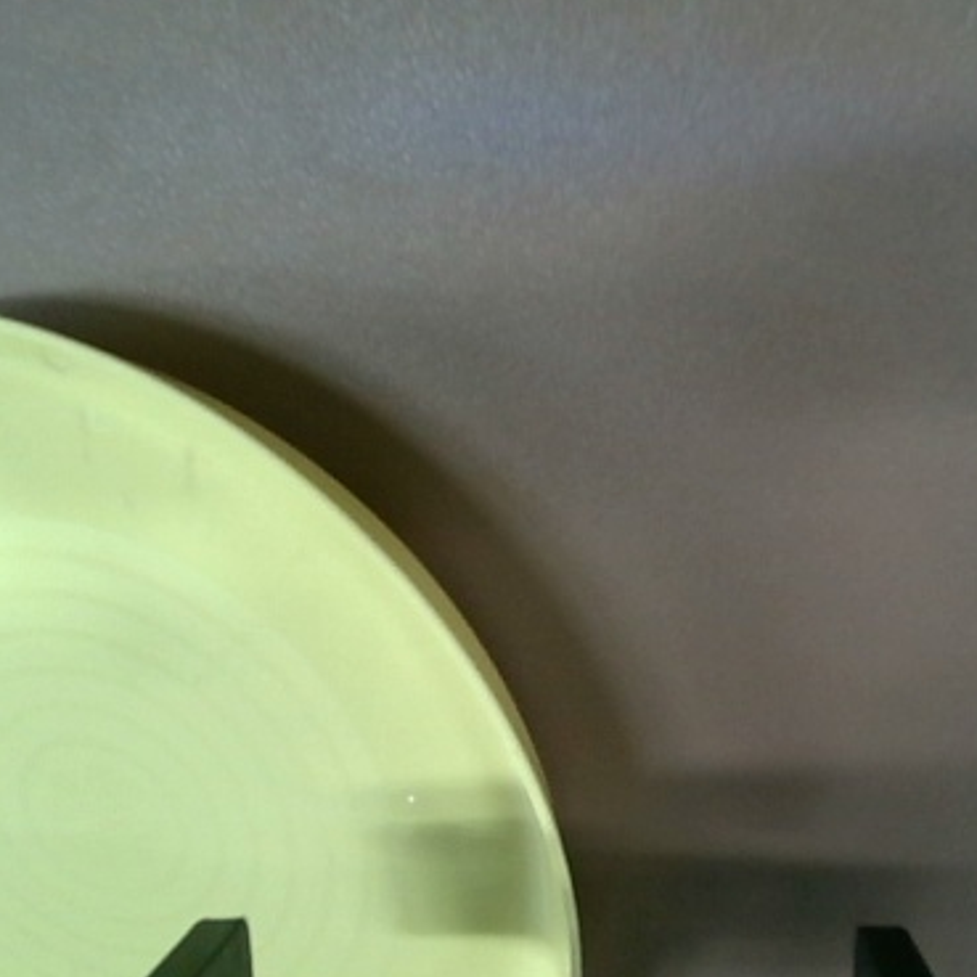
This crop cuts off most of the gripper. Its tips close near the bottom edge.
The yellow plate at [123, 681] is on the left or the right of the end effector? Answer: left
Estimate how much forward motion is left before the fingertips draw even with the yellow plate at [123, 681]. Answer: 0.8cm
Compute the up-down displacement of the yellow plate at [123, 681] from the gripper's pointing axis in the gripper's own frame. Answer: up: 4.2cm
